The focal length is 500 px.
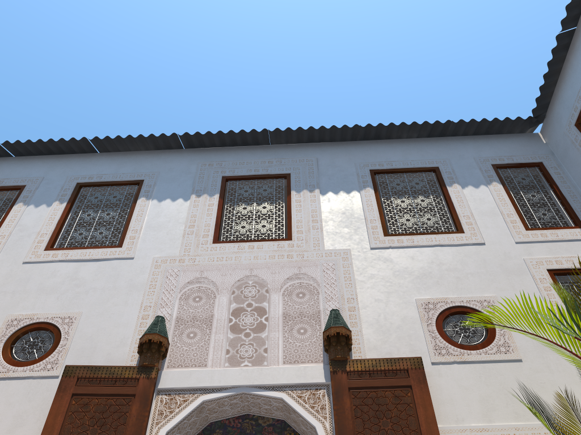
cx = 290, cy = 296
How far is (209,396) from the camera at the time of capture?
304cm

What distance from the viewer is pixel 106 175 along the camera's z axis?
4.78 metres

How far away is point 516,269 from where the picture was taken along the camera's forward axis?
3.68m

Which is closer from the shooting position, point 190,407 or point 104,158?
point 190,407

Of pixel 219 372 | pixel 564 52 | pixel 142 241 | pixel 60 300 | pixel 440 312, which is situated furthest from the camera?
pixel 564 52

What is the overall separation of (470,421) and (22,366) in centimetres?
284

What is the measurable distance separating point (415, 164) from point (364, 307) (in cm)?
189

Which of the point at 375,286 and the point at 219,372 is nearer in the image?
the point at 219,372

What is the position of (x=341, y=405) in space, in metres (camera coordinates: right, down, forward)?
(0.30, 0.64, 2.89)

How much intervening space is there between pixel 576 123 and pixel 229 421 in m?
3.86

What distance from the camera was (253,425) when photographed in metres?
3.20

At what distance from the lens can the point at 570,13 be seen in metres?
4.16

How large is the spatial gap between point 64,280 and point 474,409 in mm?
3058

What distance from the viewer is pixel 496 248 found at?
385 cm

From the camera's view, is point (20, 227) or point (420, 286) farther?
point (20, 227)

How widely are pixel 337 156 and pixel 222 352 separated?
2510mm

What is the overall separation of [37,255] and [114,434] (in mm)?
1942

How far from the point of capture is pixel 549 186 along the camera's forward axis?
451cm

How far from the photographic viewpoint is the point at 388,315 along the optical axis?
3434mm

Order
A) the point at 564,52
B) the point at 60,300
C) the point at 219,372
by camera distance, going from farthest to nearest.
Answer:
the point at 564,52, the point at 60,300, the point at 219,372

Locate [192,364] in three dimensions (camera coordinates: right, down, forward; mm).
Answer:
(-636, 444, 3213)

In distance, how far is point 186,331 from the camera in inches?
134

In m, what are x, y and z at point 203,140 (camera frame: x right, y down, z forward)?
(-0.88, -1.57, 5.04)
